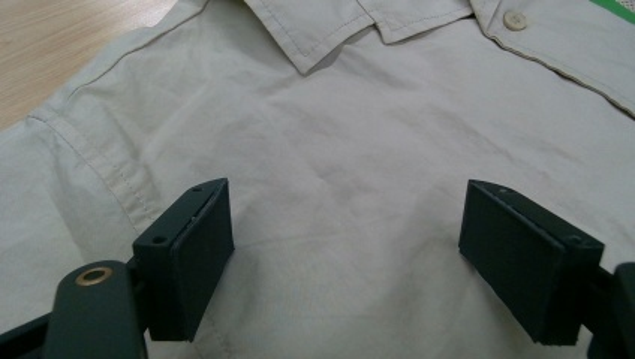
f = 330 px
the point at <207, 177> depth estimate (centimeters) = 11.3
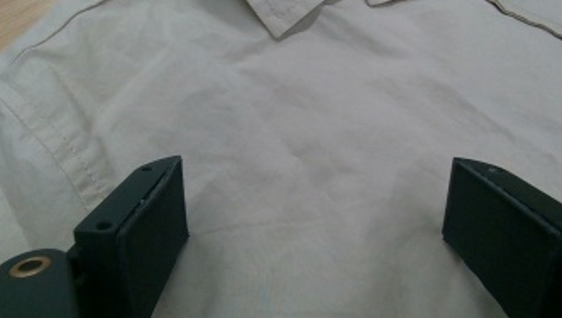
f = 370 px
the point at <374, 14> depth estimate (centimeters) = 14.0
